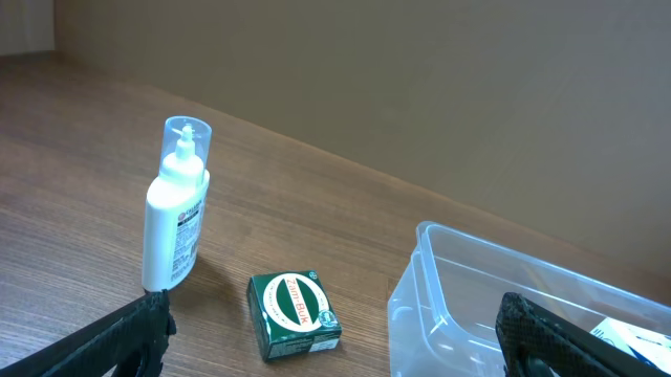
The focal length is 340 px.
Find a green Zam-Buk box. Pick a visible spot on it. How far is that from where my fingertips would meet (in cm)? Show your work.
Where the fingertips would meet: pixel (332, 309), depth ≈ 9.5 cm
Green Zam-Buk box: pixel (295, 315), depth ≈ 26.5 cm
Ahead = object depth − fingertip depth = 26.5 − 9.5 = 17.0 cm
Right of the fingertips ≈ -3.1 cm
Down from the fingertips ≈ 6.5 cm
Distance = √(ahead² + right² + down²) = √(17.0² + (-3.1)² + 6.5²) = 18.5 cm
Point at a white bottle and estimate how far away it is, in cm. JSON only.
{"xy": [176, 211], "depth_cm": 23.0}
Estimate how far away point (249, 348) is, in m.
0.258
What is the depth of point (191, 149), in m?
0.223
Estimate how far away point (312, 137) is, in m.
0.619
